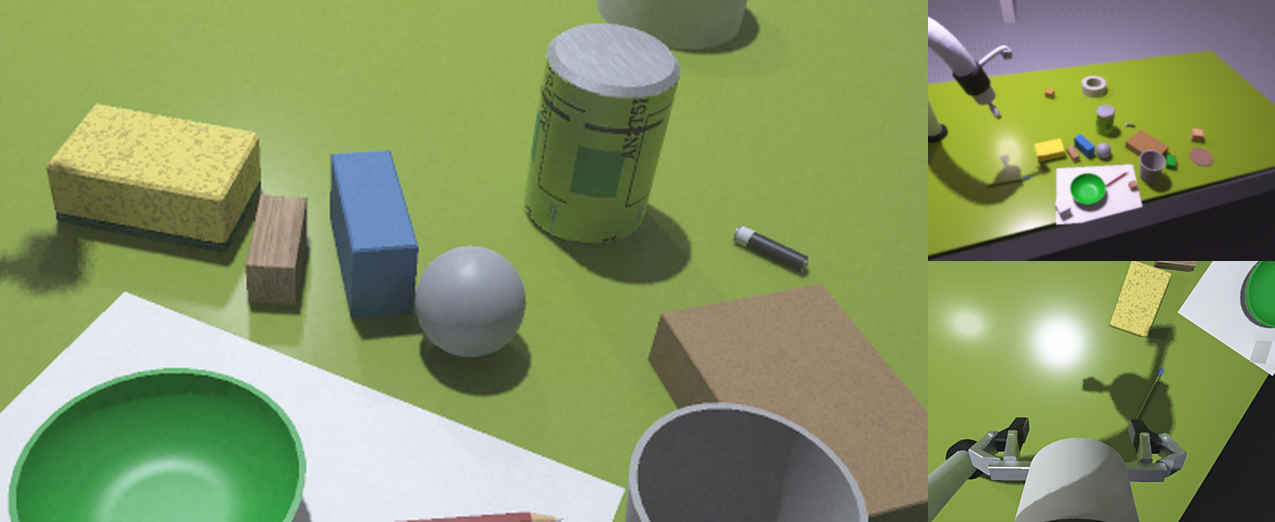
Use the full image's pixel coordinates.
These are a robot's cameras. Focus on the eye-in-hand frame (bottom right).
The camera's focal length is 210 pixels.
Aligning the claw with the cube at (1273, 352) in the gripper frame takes 31.5cm to the right and 0.5cm up.
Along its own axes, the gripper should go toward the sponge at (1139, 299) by 9.4cm to the right and 8.3cm up.
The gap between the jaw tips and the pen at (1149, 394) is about 25.8cm.
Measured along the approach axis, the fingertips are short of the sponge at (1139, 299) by 21.6cm.
